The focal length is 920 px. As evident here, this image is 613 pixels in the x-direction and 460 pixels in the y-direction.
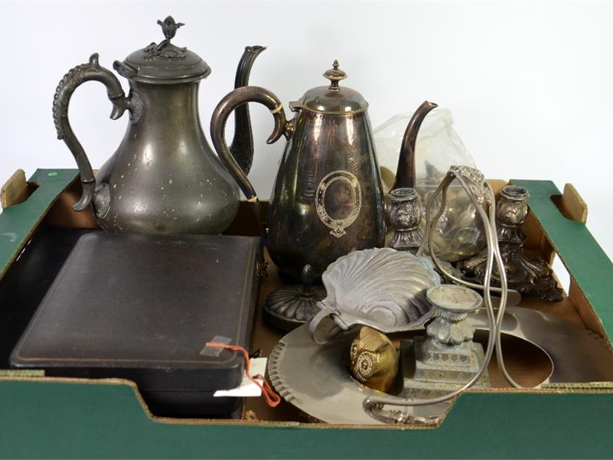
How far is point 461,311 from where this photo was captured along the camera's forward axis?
86cm

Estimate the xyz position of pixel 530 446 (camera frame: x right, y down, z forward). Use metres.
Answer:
(0.20, 0.19, 0.82)

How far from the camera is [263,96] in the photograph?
3.29 feet

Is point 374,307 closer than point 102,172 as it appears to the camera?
Yes

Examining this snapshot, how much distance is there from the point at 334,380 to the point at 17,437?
30cm

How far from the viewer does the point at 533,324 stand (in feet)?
3.33

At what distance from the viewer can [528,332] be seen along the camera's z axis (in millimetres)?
1000

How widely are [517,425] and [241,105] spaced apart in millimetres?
491

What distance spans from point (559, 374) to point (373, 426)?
24 centimetres

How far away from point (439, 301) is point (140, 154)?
38 cm

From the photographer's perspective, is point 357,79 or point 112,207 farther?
point 357,79

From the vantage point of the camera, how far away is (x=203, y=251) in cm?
99

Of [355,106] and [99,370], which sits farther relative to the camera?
[355,106]

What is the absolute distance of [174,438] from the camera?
0.81m

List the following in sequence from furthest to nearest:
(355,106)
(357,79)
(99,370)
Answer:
(357,79)
(355,106)
(99,370)

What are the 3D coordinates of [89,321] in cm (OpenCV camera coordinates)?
(-20, 9, 86)

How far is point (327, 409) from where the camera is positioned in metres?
0.85

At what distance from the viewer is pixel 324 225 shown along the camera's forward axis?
102 centimetres

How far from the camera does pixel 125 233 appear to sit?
1.02 meters

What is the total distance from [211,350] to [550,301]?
462 millimetres

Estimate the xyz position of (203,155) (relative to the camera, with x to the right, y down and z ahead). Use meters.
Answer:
(-0.12, -0.08, 1.05)

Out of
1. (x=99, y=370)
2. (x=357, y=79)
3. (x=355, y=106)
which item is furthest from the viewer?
(x=357, y=79)

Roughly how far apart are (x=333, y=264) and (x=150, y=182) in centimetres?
23
